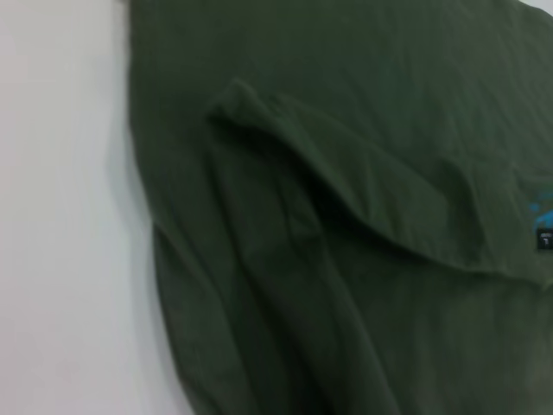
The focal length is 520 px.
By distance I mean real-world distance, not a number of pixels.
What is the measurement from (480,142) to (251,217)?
20.4 centimetres

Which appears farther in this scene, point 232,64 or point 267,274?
point 232,64

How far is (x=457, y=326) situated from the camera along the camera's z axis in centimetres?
27.1

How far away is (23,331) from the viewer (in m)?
0.176

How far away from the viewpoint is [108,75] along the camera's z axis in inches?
9.49

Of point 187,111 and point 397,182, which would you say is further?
point 397,182

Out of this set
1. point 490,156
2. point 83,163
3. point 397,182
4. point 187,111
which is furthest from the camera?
point 490,156

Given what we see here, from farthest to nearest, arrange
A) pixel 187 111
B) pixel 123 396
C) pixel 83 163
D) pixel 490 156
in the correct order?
pixel 490 156
pixel 187 111
pixel 83 163
pixel 123 396

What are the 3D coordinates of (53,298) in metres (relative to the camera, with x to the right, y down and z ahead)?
(-0.076, 0.031, 0.186)

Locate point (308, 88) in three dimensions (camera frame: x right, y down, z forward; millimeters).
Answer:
(21, -70, 302)

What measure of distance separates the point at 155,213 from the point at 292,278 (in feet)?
0.211

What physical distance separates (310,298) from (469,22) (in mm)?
320

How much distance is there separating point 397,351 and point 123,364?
0.128 meters

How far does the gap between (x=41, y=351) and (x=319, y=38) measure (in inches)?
9.49

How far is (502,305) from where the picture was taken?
0.970 feet

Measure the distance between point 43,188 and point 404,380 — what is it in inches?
6.93

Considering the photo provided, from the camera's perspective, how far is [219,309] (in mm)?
211

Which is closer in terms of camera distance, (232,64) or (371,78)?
(232,64)

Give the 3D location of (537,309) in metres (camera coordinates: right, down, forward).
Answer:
(0.155, 0.057, 0.308)

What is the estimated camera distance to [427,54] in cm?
38.0

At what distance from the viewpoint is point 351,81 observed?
12.77 inches

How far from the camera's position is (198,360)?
199mm

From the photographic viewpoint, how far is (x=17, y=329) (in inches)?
6.93
